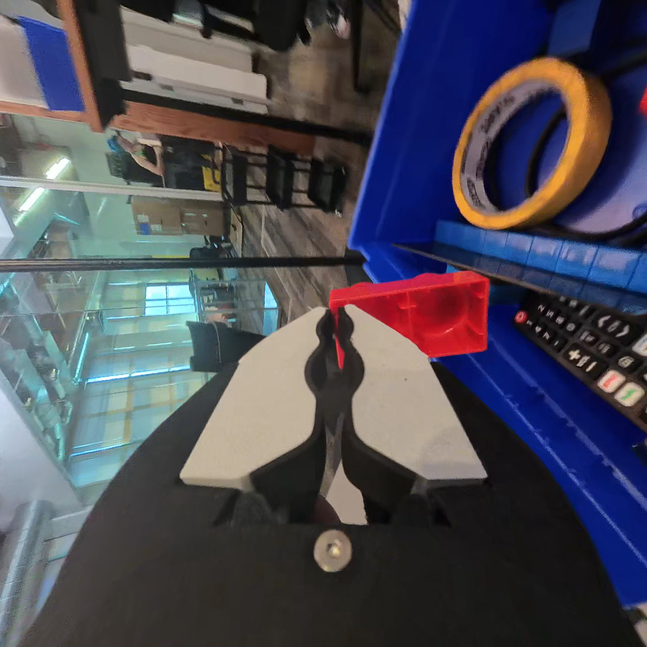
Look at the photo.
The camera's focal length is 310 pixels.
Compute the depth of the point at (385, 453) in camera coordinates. About 6.6 cm
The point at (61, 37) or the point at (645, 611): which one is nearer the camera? The point at (645, 611)
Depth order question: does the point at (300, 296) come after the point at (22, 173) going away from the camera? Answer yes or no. No
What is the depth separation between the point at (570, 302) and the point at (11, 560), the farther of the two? About 289.2 cm
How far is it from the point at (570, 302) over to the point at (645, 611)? About 21.3 cm
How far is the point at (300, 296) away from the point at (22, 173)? About 326.8 cm
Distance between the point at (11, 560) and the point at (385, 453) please About 485.7 cm
